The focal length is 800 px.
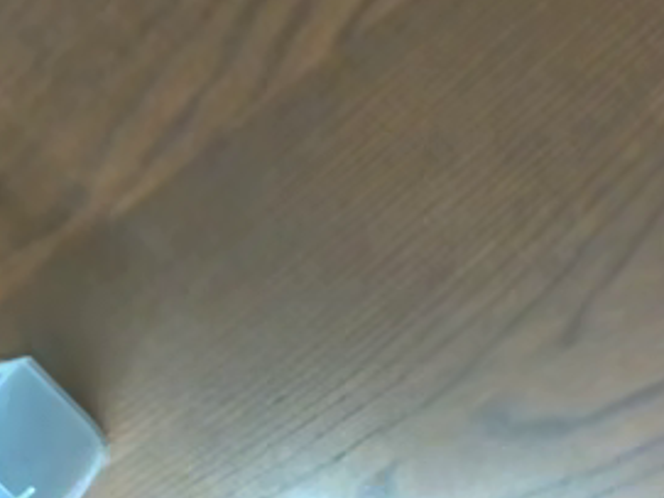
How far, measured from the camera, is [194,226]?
0.39 m

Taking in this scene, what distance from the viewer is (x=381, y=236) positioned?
386mm

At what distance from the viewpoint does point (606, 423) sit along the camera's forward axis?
38.6 centimetres

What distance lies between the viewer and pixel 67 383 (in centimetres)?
40.2

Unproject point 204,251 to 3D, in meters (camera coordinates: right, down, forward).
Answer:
(-0.064, 0.001, 0.392)

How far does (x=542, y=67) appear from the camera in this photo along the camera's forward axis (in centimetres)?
37.6

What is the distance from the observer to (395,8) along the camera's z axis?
1.238ft

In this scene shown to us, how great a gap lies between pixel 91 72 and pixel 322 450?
220 mm

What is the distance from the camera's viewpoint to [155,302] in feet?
1.30

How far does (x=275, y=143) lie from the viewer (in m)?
0.39

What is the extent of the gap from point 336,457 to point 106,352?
12.8 centimetres

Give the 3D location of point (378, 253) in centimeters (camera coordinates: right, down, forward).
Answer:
(2.1, 0.2, 38.6)

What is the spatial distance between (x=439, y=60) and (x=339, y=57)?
4.7cm

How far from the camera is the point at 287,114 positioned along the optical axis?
0.38 metres

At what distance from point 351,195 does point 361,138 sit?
2.7 centimetres

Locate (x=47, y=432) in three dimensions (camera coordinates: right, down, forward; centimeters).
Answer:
(-13.8, 8.9, 37.2)

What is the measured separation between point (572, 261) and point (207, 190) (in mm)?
176

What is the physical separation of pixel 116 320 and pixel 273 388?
0.285ft
